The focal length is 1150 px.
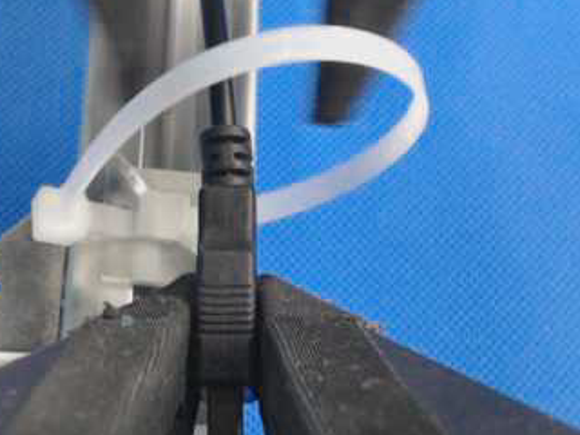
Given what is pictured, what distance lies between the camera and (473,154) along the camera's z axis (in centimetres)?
23.0

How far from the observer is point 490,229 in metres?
0.223

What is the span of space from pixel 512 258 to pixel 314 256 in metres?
0.038

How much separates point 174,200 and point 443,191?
0.227ft

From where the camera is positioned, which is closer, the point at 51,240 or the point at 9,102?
the point at 51,240

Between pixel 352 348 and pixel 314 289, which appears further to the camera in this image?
pixel 314 289

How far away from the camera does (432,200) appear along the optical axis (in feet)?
0.734

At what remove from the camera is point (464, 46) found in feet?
0.792

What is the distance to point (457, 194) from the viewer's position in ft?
0.739

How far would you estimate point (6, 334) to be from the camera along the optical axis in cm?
17.5

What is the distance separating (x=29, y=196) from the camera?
213mm

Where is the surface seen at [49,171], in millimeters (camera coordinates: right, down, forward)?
(-45, -9, 216)

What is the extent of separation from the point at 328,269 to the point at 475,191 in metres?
0.034

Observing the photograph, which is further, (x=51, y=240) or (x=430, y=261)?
(x=430, y=261)

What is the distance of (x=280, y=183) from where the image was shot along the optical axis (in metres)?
0.222

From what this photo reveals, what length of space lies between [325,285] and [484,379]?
0.109 ft

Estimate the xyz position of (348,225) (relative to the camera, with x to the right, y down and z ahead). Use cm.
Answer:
(1.1, 0.2, 21.9)

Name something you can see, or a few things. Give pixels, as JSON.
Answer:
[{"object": "wire", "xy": [229, 261]}]
